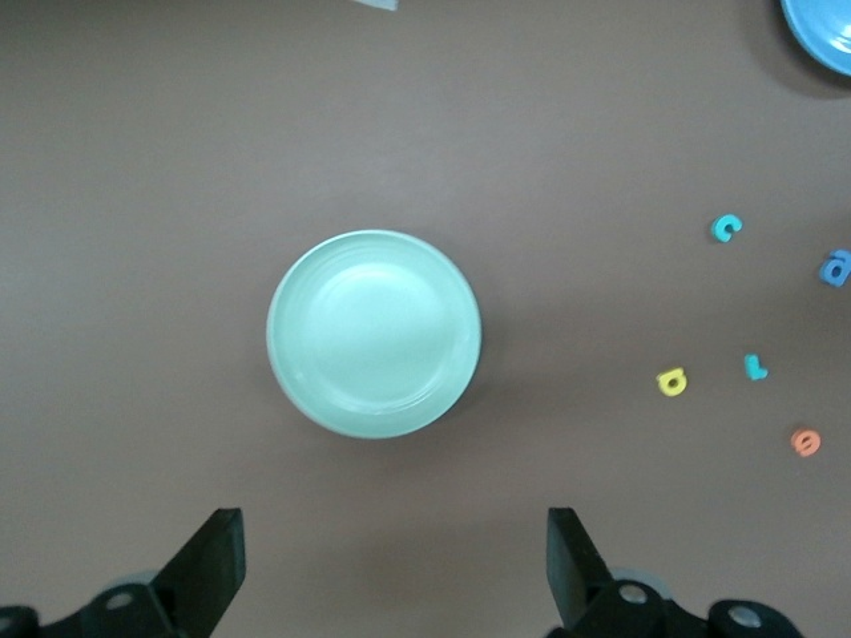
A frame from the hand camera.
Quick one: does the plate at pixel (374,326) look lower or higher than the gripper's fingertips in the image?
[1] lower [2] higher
2
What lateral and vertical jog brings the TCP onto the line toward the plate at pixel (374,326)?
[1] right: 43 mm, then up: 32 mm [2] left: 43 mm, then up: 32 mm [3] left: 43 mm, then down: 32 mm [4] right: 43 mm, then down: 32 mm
2
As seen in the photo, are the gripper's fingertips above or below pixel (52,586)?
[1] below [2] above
2
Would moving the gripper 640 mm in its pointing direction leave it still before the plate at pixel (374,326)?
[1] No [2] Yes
1
